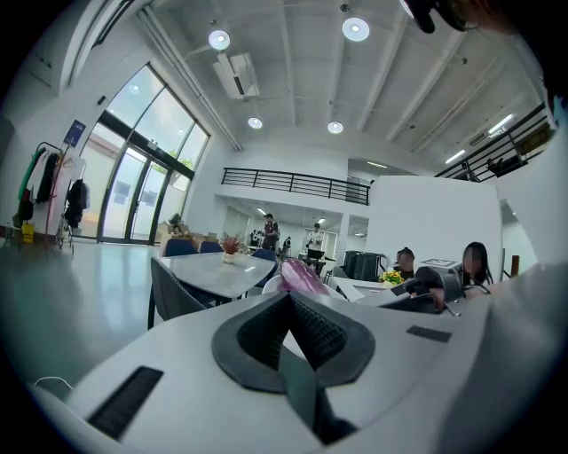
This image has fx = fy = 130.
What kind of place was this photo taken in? A bright, high-ceilinged indoor workspace
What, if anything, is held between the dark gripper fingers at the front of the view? The gripper doesn't appear to be holding anything.
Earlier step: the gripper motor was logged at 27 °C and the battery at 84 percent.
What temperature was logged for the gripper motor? The gripper motor was logged at 27 °C.
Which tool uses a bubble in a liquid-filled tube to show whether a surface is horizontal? A spirit level uses a bubble in a tube to show whether a surface is horizontal.
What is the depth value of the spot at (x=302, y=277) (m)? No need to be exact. 0.2 m
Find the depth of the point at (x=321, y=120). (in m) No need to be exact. 4.7 m
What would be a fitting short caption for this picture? Fisheye view of a busy white hall
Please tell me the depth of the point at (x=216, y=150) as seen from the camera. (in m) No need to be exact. 4.7 m
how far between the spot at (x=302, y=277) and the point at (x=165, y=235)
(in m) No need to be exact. 4.4 m
